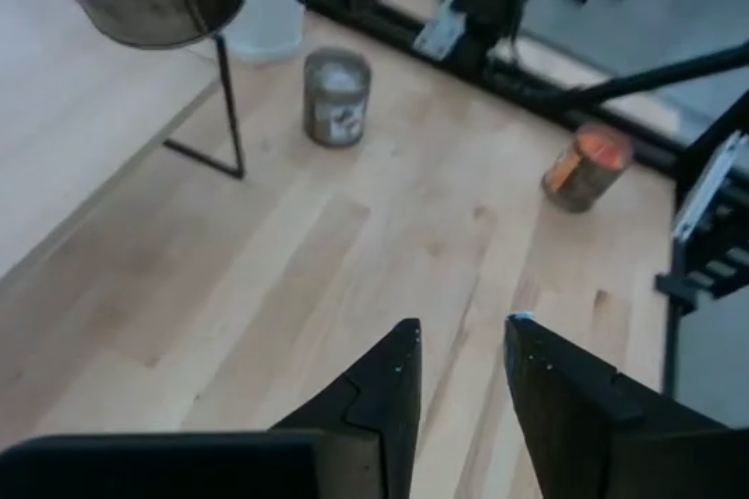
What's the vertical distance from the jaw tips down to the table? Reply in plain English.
The tips are 13 inches up.
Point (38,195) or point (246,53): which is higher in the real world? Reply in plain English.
Point (38,195) is higher.
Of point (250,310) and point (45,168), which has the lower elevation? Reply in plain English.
It's point (250,310).
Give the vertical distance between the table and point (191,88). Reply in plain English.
It's 6 inches up.
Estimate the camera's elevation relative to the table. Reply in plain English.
It's 17 inches up.
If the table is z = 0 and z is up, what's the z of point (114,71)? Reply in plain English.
Its height is 6 inches.
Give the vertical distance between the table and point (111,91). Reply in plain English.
It's 6 inches up.
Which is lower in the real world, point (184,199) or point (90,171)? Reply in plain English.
It's point (184,199).
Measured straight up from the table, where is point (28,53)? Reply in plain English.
It's 6 inches up.
